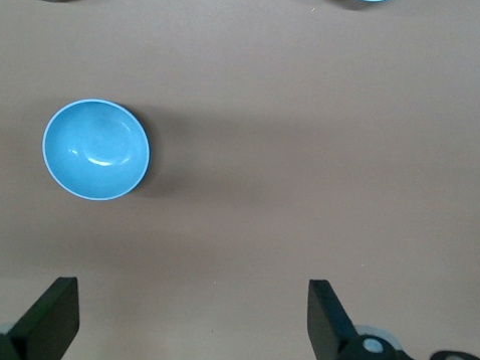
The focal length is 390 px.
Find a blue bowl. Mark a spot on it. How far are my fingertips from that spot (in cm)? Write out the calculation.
Where the fingertips would meet: at (195, 287), depth: about 16.4 cm
Blue bowl: at (94, 143), depth: about 53.9 cm
Forward = object depth - fingertip depth = 53.9 - 16.4 = 37.5 cm
Right of the fingertips: about -16.3 cm
Down from the fingertips: about -5.8 cm
Straight-line distance = sqrt(forward^2 + right^2 + down^2) = sqrt(37.5^2 + (-16.3)^2 + (-5.8)^2) = 41.3 cm
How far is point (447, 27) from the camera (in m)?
0.530
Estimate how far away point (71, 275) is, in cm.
59.8
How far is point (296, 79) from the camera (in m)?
0.539
